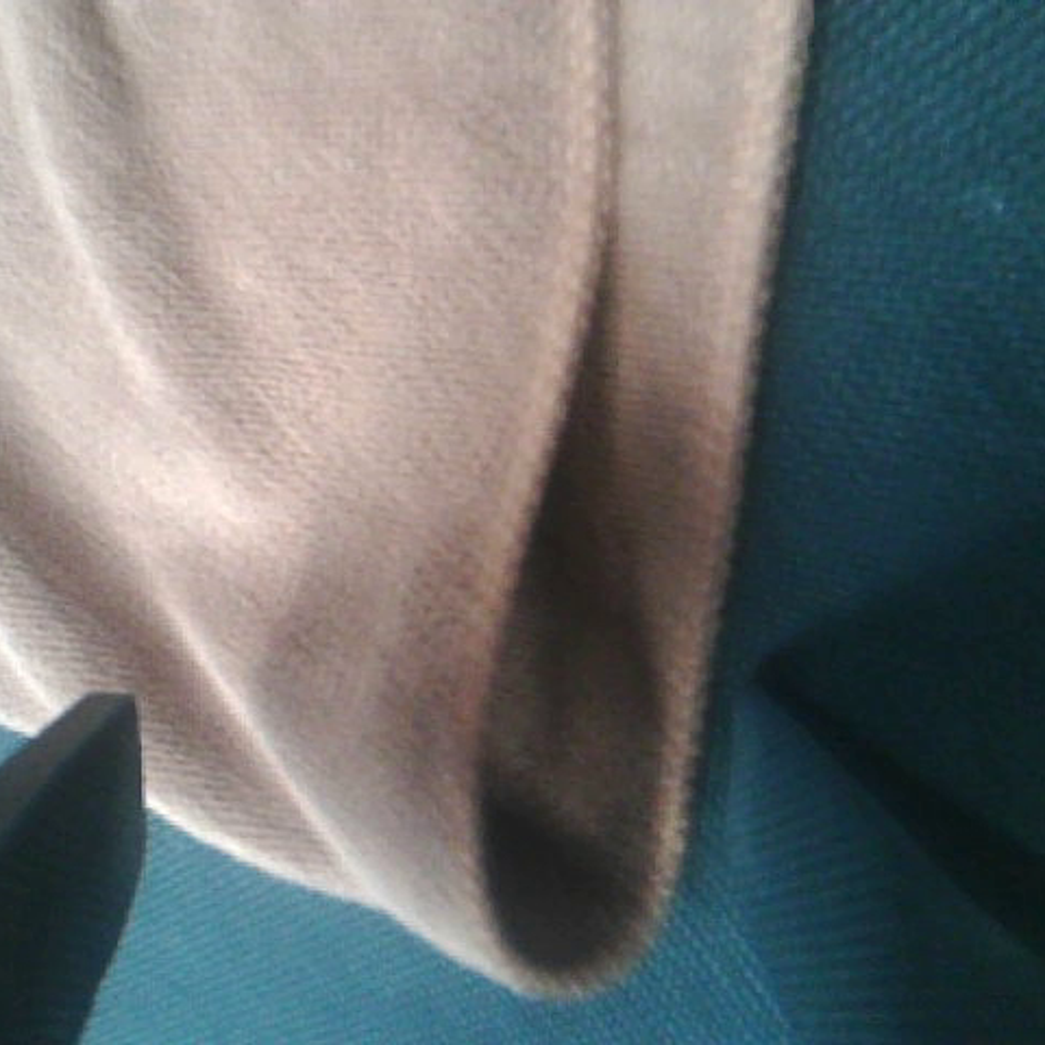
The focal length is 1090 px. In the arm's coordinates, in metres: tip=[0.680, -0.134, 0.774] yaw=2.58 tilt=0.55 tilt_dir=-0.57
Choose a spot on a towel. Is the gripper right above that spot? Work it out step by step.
Towel: at (236, 369)
Going straight down, the gripper lands at: (497, 703)
Error right in the image ≈ -0.041 m
Error up in the image ≈ 0.035 m
Image right, in the arm's axes = (cos(yaw), sin(yaw)) = (cos(2.58), sin(2.58)) = (-0.846, 0.533)
Image up, in the arm's axes = (-sin(yaw), cos(yaw)) = (-0.533, -0.846)
Move = error right × image right + error up × image up = -0.041 × (-0.846, 0.533) + 0.035 × (-0.533, -0.846) = (0.016, -0.051) m
Target = tip + move = (0.680, -0.134) + (0.016, -0.051) = (0.696, -0.185) m
Distance to move = √(0.016² + (-0.051)²) = 0.053 m
Lined up (within 0.02 m)? 0.053 ≥ 0.02, so no
